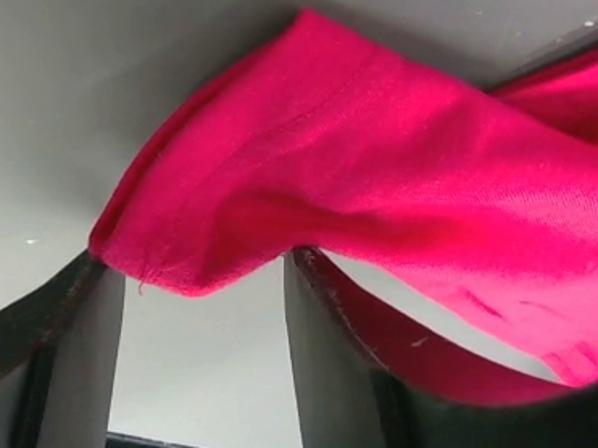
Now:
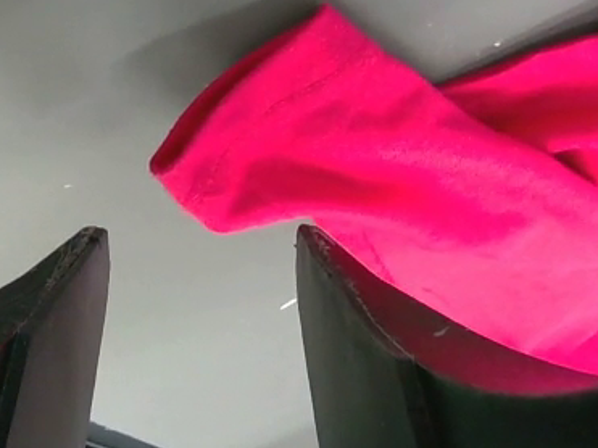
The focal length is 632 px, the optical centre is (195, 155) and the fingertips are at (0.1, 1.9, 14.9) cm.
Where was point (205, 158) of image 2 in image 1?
[156, 221]
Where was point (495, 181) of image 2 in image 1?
[590, 207]
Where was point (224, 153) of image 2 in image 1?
[182, 211]
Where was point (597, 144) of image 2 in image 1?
out of view
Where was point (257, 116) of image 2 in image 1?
[220, 162]
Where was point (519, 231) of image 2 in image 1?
out of view
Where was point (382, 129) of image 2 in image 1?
[412, 160]
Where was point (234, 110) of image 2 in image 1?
[187, 159]
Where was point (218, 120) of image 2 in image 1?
[166, 174]
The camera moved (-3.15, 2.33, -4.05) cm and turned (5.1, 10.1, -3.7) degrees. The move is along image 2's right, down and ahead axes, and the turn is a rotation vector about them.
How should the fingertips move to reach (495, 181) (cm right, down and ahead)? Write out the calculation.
Same point in image 1: (590, 207)
Lens distortion: small
Without the rotation = (590, 207) rotated by (-5.1, -10.1, 3.7) degrees = (447, 278)
Parallax in y = 278 - 181 = 97 px
Pixels from centre = 278 - 155 = 123 px
Depth = (focal length * move down - pixels from centre * move ahead) / parallax = (632 * 2.33 - 123 * (-4.05)) / 97 = (1472.56 - (-498.15)) / 97 = 1970.71 / 97 = 20.3 cm
Right of the camera = (x - centre x) * depth / focal length = (495 - 195) * 20.3 / 632 = 9.6 cm
Down from the camera = (y - centre y) * depth / focal length = (181 - 155) * 20.3 / 632 = 0.8 cm
Offset = (right, down, depth) - fingertips = (9.6, 0.8, 20.3) - (0.1, 1.9, 14.9) = (9.5, -1.1, 5.4) cm
Is that point where the fingertips would close? no
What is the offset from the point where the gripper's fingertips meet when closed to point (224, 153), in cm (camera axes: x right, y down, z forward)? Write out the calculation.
Same point in image 1: (182, 211)
Lens distortion: small
Without the rotation = (182, 211) rotated by (-5.1, -10.1, 3.7) degrees = (63, 265)
Parallax in x = 63 - 224 = -161 px
Pixels from centre = 63 - 195 = -132 px
Depth = (focal length * move right - pixels from centre * move ahead) / parallax = (632 * (-3.15) - (-132) * (-4.05)) / (-161) = (-1990.8 - 534.6) / (-161) = -2525.4 / (-161) = 15.7 cm
Right of the camera = (x - centre x) * depth / focal length = (224 - 195) * 15.7 / 632 = 0.7 cm
Down from the camera = (y - centre y) * depth / focal length = (153 - 155) * 15.7 / 632 = 0.0 cm
Offset = (right, down, depth) - fingertips = (0.7, 0.0, 15.7) - (0.1, 1.9, 14.9) = (0.6, -1.9, 0.8) cm
Is that point where the fingertips would close? no
